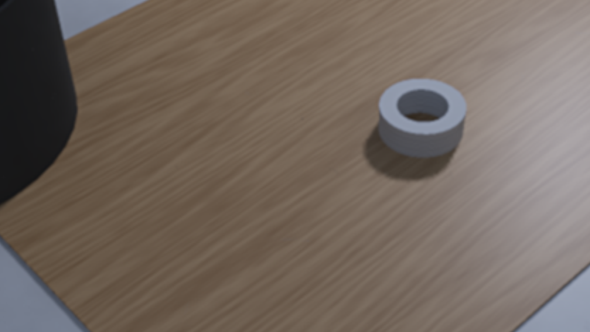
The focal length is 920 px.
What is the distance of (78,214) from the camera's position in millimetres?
535

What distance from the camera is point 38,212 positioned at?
537 millimetres

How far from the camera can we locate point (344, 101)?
602mm

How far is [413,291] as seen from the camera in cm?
48.4

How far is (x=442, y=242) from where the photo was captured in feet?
1.67

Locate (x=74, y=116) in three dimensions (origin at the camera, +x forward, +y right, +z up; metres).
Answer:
(0.592, -0.141, 0.031)

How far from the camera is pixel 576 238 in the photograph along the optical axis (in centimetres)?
50.8

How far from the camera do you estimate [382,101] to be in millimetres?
570

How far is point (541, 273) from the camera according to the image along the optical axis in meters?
0.49

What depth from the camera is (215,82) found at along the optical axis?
62.1 centimetres
